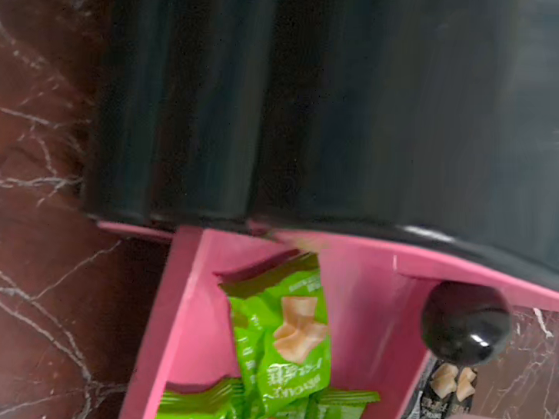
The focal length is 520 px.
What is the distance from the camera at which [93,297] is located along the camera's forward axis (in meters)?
0.249

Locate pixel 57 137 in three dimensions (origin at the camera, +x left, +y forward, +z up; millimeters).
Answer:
(105, 239, 31)

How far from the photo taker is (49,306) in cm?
23.3

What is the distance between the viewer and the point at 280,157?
0.454ft

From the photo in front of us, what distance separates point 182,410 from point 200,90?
0.126 m

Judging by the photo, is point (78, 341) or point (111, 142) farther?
point (78, 341)

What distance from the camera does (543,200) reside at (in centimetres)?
15.4

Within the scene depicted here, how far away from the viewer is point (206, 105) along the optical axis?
169 mm

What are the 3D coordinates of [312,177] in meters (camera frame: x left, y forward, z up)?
(-0.007, 0.129, 0.006)

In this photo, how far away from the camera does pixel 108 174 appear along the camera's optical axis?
0.679ft

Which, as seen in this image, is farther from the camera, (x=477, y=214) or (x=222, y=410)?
(x=222, y=410)

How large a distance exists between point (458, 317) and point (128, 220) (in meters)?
0.127

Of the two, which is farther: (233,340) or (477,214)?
(233,340)

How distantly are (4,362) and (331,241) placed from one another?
0.564 feet

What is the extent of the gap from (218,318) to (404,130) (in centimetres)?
13.0

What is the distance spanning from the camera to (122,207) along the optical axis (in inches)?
7.87

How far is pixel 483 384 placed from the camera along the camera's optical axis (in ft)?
1.786

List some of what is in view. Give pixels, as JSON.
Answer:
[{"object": "pink plastic drawer", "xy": [187, 321]}]
